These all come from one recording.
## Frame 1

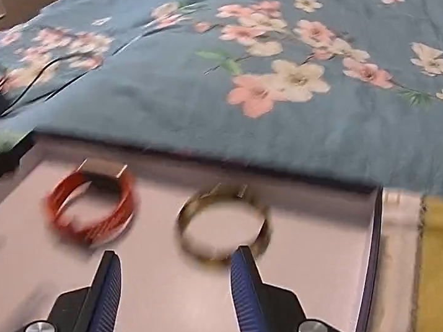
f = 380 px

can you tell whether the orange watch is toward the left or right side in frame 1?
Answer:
Left.
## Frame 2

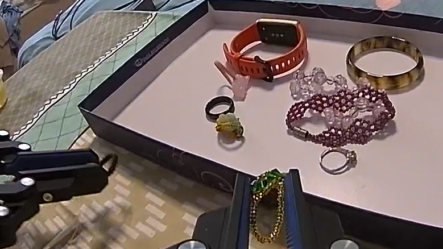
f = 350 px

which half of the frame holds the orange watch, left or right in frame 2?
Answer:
Right.
